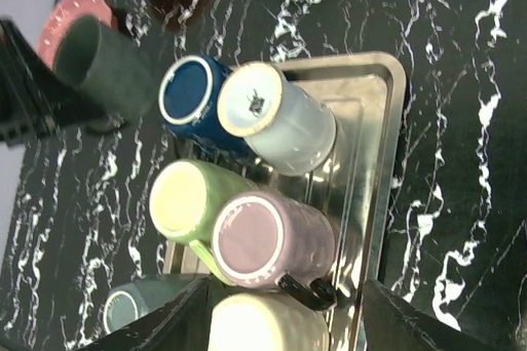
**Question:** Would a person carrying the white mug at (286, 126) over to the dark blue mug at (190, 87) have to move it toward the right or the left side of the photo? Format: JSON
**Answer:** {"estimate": "left"}

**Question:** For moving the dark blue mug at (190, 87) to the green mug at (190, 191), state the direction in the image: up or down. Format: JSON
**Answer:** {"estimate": "down"}

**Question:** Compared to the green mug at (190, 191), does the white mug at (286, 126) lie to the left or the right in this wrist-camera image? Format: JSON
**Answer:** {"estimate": "right"}

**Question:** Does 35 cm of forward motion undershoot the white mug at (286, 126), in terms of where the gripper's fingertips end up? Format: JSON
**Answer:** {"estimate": false}

